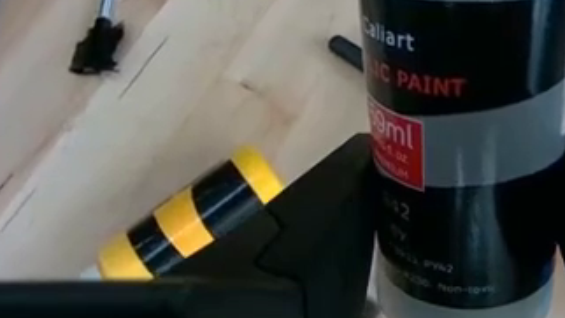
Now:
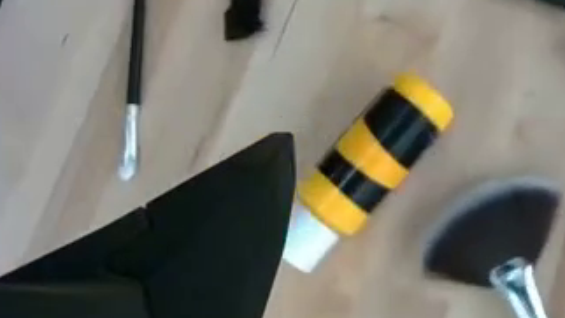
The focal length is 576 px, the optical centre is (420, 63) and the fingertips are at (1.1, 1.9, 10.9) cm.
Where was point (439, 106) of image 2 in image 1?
[273, 190]
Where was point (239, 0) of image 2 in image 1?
[96, 34]
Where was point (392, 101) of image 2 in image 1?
[226, 176]
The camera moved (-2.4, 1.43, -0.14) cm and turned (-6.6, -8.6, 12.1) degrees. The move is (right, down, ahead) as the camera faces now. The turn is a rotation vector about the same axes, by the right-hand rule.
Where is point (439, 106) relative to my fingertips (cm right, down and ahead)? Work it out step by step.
Same point in image 1: (273, 190)
Lens distortion: small
Without the rotation = (273, 190) rotated by (6.6, 8.6, -12.1) degrees = (385, 138)
Shift in x = 385 - 439 = -54 px
Pixels from centre = 385 - 420 = -35 px
Depth = (focal length * move right - pixels from centre * move ahead) / shift = (576 * (-2.4) - (-35) * (-0.14)) / (-54) = (-1382.4 - 4.9) / (-54) = -1387.3 / (-54) = 25.7 cm
Right of the camera = (x - centre x) * depth / focal length = (439 - 420) * 25.7 / 576 = 0.8 cm
Down from the camera = (y - centre y) * depth / focal length = (106 - 63) * 25.7 / 576 = 1.9 cm
Offset = (right, down, depth) - fingertips = (0.8, 1.9, 25.7) - (1.1, 1.9, 10.9) = (-0.3, 0.0, 14.8) cm
Between the fingers? no
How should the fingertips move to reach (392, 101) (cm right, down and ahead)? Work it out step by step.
Same point in image 1: (226, 176)
Lens distortion: small
Without the rotation = (226, 176) rotated by (6.6, 8.6, -12.1) degrees = (340, 133)
Shift in x = 340 - 392 = -52 px
Pixels from centre = 340 - 420 = -80 px
Depth = (focal length * move right - pixels from centre * move ahead) / shift = (576 * (-2.4) - (-80) * (-0.14)) / (-52) = (-1382.4 - 11.2) / (-52) = -1393.6 / (-52) = 26.8 cm
Right of the camera = (x - centre x) * depth / focal length = (392 - 420) * 26.8 / 576 = -1.3 cm
Down from the camera = (y - centre y) * depth / focal length = (101 - 63) * 26.8 / 576 = 1.8 cm
Offset = (right, down, depth) - fingertips = (-1.3, 1.8, 26.8) - (1.1, 1.9, 10.9) = (-2.4, -0.1, 15.9) cm
Between the fingers? no
